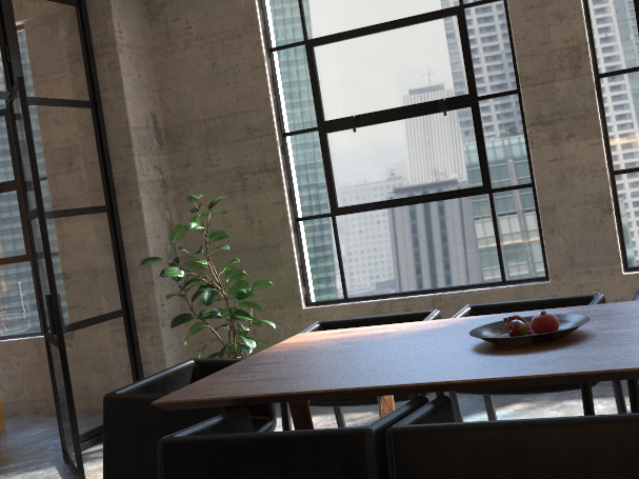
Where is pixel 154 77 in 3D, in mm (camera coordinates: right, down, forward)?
(-1254, -1231, 7062)

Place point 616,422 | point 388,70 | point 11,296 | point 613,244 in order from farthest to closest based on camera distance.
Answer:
point 11,296
point 388,70
point 613,244
point 616,422

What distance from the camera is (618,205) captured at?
591cm

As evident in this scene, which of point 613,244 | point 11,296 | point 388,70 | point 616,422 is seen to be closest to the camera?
point 616,422

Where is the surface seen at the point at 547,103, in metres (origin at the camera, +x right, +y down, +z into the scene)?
(1.47, -0.88, 5.97)

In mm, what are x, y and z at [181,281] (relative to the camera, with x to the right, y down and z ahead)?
(-1039, 316, 7069)

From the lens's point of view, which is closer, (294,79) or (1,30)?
(1,30)

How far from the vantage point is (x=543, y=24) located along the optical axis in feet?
19.5

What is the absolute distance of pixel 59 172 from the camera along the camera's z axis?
6293mm

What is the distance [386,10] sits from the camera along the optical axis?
6.39 m

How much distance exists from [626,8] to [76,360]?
13.8 ft

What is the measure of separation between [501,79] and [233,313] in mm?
2410

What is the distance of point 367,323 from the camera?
15.9ft

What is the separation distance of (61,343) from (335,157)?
2390 mm

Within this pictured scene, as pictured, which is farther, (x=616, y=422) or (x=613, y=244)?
(x=613, y=244)

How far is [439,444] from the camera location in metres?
2.46

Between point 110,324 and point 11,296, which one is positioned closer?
point 110,324

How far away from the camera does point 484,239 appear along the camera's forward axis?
6289 millimetres

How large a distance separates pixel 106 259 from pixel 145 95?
1.26 meters

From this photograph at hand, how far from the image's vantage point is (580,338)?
3249 mm

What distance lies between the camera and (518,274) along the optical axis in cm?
622

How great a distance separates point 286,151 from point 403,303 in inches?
55.1

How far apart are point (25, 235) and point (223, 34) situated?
8.07 ft
